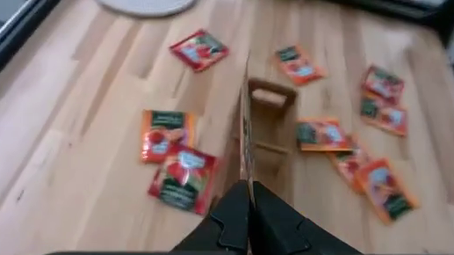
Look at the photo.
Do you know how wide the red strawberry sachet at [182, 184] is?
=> 2.6 in
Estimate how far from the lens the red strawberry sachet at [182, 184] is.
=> 13.0 in
